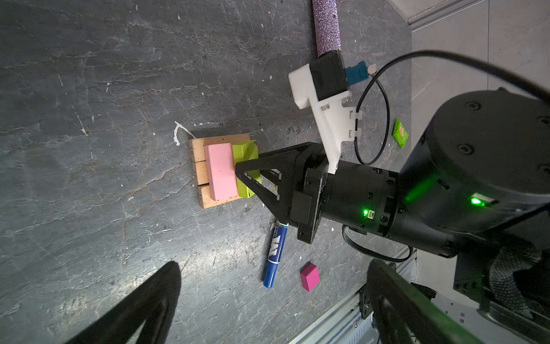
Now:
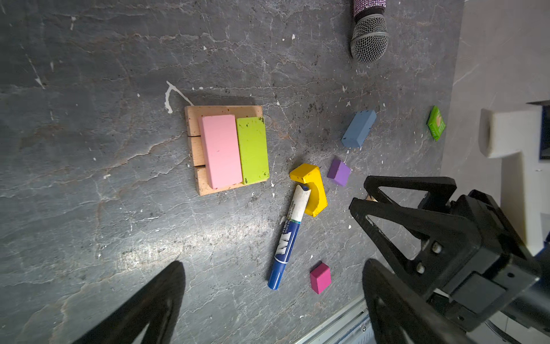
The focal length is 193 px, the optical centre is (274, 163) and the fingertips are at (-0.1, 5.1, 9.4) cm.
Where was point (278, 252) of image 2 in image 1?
[270, 255]
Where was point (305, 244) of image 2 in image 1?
[294, 247]
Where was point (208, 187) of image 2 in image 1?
[210, 201]
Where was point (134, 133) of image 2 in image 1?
[151, 163]
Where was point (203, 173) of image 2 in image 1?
[206, 190]
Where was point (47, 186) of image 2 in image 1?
[87, 209]
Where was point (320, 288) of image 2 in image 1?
[310, 287]
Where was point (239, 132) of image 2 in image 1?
[233, 155]
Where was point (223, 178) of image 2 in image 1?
[224, 192]
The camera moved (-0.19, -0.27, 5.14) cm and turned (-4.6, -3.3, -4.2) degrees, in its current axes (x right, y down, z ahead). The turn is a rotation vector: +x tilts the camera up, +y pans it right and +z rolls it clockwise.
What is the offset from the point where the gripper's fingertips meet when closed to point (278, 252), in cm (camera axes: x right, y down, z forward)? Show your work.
Same point in image 1: (270, 255)
Lens distortion: small, but non-square pixels can throw off triangulation
Depth ≈ 24.7 cm
Right of the camera ≈ 0.5 cm
Down from the camera ≈ 10.8 cm
From the fingertips = (right, down, depth) − fingertips = (0.5, 10.8, 24.7) − (-0.1, 5.1, 9.4) = (0.6, 5.7, 15.3) cm
Is that point where the fingertips would close? no
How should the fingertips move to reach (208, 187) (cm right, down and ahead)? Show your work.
Same point in image 1: (210, 201)
Lens distortion: small
Without the rotation = (210, 201) rotated by (4.6, 3.3, 4.2) degrees = (221, 180)
Disparity in x = 221 − 208 = 13 px
Pixels from centre = 221 − 274 = -53 px
Depth = (focal length × move right − pixels from centre × move ahead) / disparity = (193 × (-0.19) − (-53) × 5.14) / 13 = (-36.67 − (-272.42)) / 13 = 235.75 / 13 = 18.1 cm
Right of the camera = (x − centre x) × depth / focal length = (208 − 274) × 18.1 / 193 = -6.2 cm
Down from the camera = (y − centre y) × depth / focal length = (187 − 163) × 18.1 / 193 = 2.3 cm
From the fingertips = (right, down, depth) − fingertips = (-6.2, 2.3, 18.1) − (-0.1, 5.1, 9.4) = (-6.1, -2.8, 8.7) cm
Is that point where the fingertips would close? no
